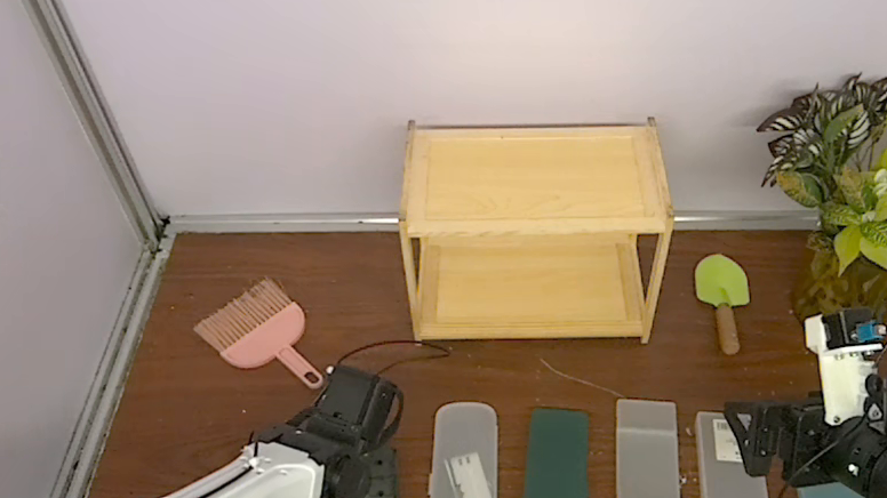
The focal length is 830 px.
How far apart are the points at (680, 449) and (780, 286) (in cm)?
31.2
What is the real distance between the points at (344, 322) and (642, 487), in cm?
44.9
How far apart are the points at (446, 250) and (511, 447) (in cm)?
32.6
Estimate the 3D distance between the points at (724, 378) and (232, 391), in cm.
62.9
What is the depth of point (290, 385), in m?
1.066
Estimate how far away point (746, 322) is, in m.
1.095
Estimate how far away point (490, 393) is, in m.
1.057
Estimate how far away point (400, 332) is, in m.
1.081
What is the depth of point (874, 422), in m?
0.658
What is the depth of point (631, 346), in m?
1.095
